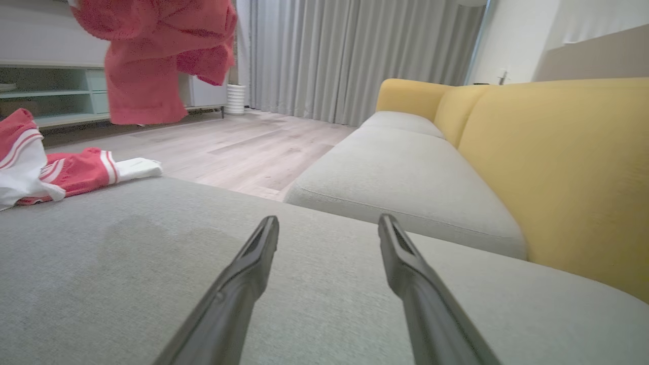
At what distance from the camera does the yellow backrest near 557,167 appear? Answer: The yellow backrest near 557,167 sits about 52.4 centimeters away.
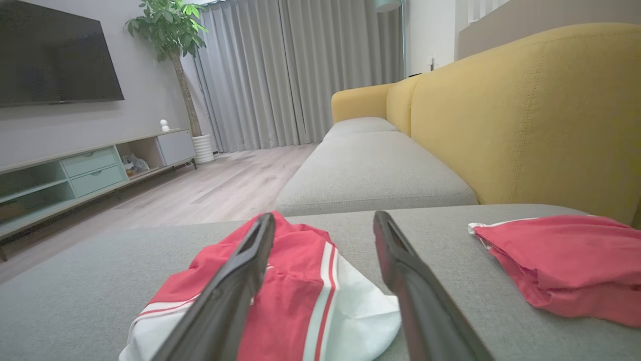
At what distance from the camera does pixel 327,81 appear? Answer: Pixel 327,81 sits about 342.7 centimeters away.
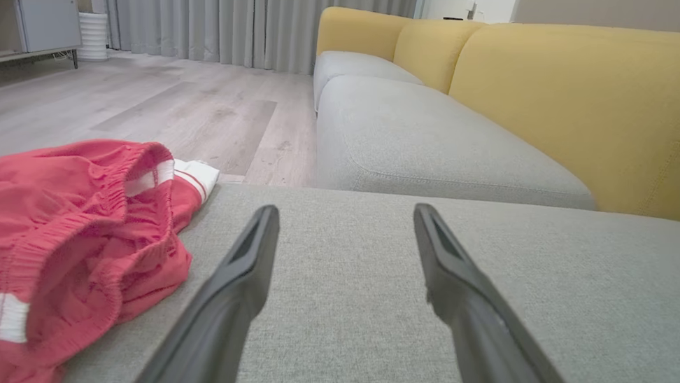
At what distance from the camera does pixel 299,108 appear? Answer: Pixel 299,108 sits about 227.1 centimeters away.
